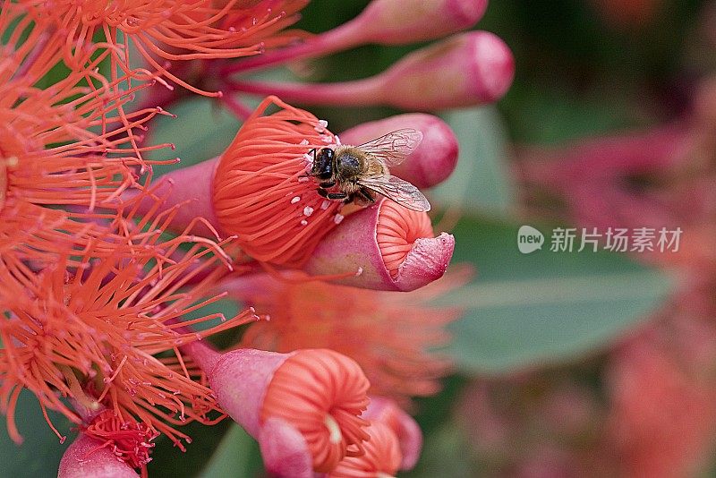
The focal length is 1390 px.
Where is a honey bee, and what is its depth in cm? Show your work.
Position in the image: (369, 171)
Endpoints: (308, 173), (417, 188)
Size in pixels = sqrt((417 - 308)^2 + (188 - 173)^2) = 110 px
True size: about 1.3 cm
Distance from the camera = focal length * true size / size in pixels = 1390 * 1.3 / 110 = 16.4 cm
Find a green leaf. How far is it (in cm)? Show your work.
Position in the image: (541, 301)
Endpoints: (441, 301), (667, 294)
Size in pixels = sqrt((667 - 441)^2 + (301 - 294)^2) = 226 px
True size: about 3.9 cm
Distance from the camera = focal length * true size / size in pixels = 1390 * 3.9 / 226 = 24.0 cm
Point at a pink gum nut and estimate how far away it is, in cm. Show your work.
Position in the image: (416, 78)
Endpoints: (234, 89), (513, 64)
Size in pixels = sqrt((513 - 234)^2 + (89 - 64)^2) = 280 px
True size: about 3.8 cm
Distance from the camera = focal length * true size / size in pixels = 1390 * 3.8 / 280 = 18.9 cm
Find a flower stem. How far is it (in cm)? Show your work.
Position in the image: (318, 90)
Endpoints: (226, 89), (382, 94)
Size in pixels = sqrt((382 - 226)^2 + (94 - 89)^2) = 156 px
True size: about 2.2 cm
Distance from the camera = focal length * true size / size in pixels = 1390 * 2.2 / 156 = 19.6 cm
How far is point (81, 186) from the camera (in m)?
0.168
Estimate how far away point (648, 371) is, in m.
0.283
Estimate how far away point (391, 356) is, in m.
0.204
